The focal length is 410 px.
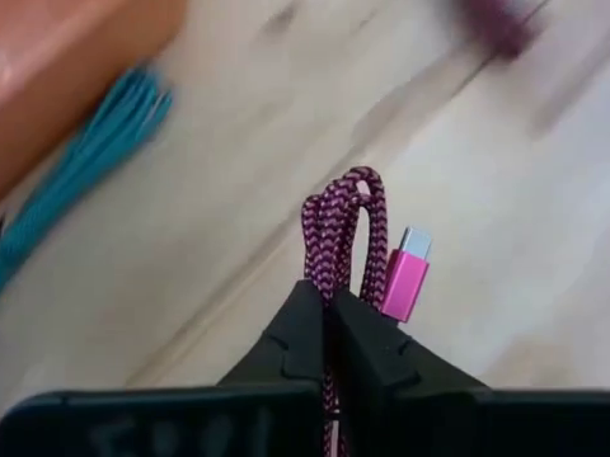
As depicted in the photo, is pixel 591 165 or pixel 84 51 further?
pixel 591 165

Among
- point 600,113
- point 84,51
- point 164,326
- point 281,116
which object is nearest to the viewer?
point 84,51

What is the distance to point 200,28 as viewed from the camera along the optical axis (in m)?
0.188

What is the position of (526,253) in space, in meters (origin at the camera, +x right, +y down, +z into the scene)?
(0.097, 0.011, 0.183)

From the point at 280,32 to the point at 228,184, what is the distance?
79 mm

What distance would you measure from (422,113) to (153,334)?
0.151 m

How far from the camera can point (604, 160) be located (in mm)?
199

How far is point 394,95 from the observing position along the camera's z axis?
193mm

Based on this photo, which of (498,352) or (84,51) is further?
(498,352)

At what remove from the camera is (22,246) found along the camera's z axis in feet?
0.485

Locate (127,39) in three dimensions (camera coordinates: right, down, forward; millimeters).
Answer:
(-66, -71, 152)

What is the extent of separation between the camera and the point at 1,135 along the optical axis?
0.128 meters

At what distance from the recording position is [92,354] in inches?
5.95

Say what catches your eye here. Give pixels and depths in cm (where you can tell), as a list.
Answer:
- pink braided USB cable (342, 218)
- pink plug (403, 274): 11.1 cm

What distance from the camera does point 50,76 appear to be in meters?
0.128

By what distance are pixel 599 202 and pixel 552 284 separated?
0.158 feet

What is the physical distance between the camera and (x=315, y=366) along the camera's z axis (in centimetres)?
6.5

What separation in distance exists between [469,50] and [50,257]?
8.30 inches
